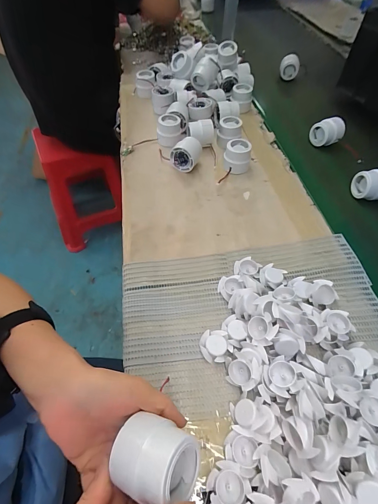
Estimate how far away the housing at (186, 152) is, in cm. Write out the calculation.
Edges: (196, 139), (175, 168)
Actual size ≈ 7.4 cm
Apparent size = sqrt((196 - 175)^2 + (168 - 139)^2) = 36 px
Focal length ≈ 270 px
Distance from the camera = focal length * actual size / apparent size = 270 * 7.4 / 36 = 55.5 cm
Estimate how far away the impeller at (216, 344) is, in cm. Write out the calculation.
Edges: (199, 347), (233, 347)
Actual size ≈ 4.2 cm
Apparent size = 233 - 199 = 34 px
Distance from the camera = focal length * actual size / apparent size = 270 * 4.2 / 34 = 33.4 cm
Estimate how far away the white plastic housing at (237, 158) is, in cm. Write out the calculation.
Edges: (237, 138), (237, 174)
Actual size ≈ 7.3 cm
Apparent size = 174 - 138 = 36 px
Distance from the camera = focal length * actual size / apparent size = 270 * 7.3 / 36 = 54.8 cm
